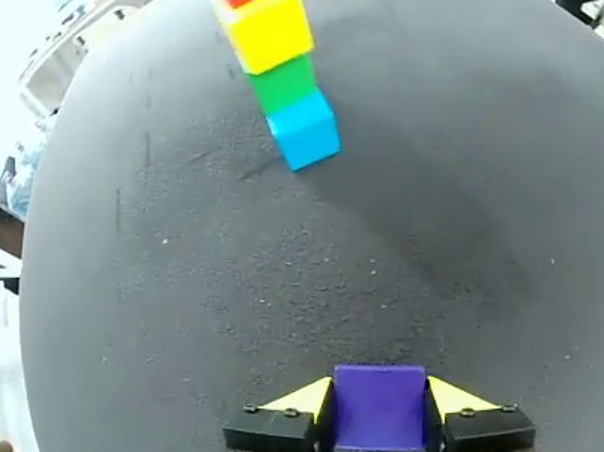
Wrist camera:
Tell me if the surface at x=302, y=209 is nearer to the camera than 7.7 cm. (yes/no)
No.
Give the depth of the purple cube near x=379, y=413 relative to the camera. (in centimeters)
That's 8.9 cm.
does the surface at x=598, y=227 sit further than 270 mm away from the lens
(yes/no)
No.
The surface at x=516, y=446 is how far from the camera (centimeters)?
Estimated at 4.9 cm.
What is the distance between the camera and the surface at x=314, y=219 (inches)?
Somewhere near 6.4 in.
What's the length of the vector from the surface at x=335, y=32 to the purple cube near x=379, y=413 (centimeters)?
Looks like 28.0 cm.
